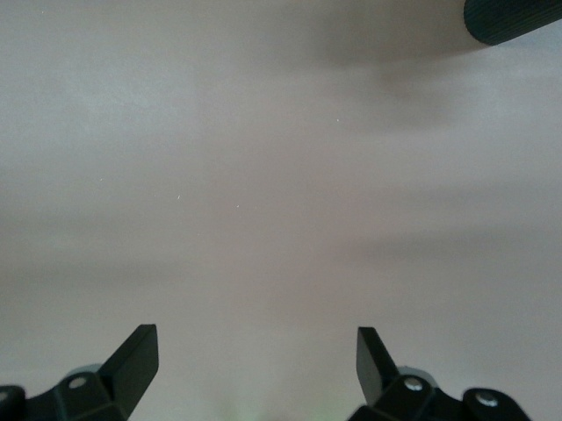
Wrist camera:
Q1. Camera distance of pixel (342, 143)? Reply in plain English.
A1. The depth is 20.9 inches.

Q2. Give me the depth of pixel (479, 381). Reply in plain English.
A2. Estimated at 24.5 inches.

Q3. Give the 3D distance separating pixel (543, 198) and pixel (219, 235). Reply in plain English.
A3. That's roughly 20.9 inches.

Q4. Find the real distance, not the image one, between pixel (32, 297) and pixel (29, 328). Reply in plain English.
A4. Just about 2.5 inches.

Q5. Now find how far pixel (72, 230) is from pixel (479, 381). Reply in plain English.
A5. I'd say 30.7 inches.

